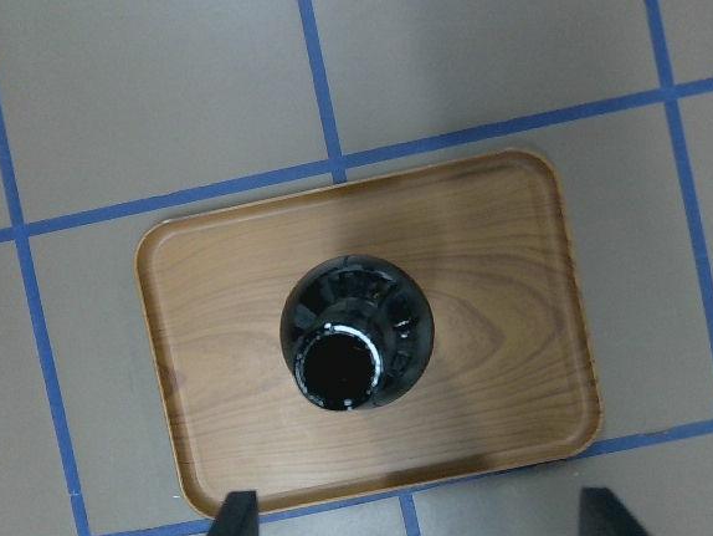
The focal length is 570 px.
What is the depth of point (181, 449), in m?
0.428
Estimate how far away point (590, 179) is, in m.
0.417
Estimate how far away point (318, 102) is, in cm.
42.2
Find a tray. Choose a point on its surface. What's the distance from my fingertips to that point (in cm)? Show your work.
Where the fingertips would meet: pixel (415, 507), depth: about 16.0 cm
Tray: pixel (504, 397), depth: about 42.1 cm
Forward = object depth - fingertip depth = 42.1 - 16.0 = 26.1 cm
Right of the fingertips: about 8.5 cm
Down from the fingertips: about 1.5 cm
Straight-line distance = sqrt(forward^2 + right^2 + down^2) = sqrt(26.1^2 + 8.5^2 + 1.5^2) = 27.5 cm
